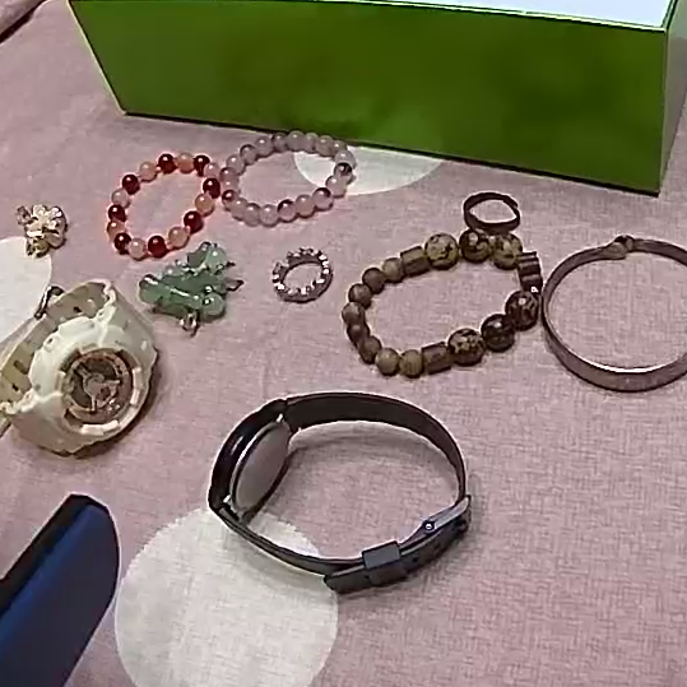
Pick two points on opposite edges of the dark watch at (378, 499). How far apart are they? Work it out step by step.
Physical size ≈ 6.9 cm
Endpoints: (240, 424), (455, 541)
Size in pixels = √((455 − 240)² + (541 − 424)²) = 245 px
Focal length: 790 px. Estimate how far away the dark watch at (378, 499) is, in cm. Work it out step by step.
Distance from the camera = focal length × physical size / size in pixels = 790 × 6.9 / 245 = 22.2 cm
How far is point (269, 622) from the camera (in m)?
0.208
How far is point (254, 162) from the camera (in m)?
0.341
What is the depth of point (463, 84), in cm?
28.6
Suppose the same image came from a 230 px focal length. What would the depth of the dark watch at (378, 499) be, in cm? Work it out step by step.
Distance from the camera = focal length × physical size / size in pixels = 230 × 6.9 / 245 = 6.5 cm
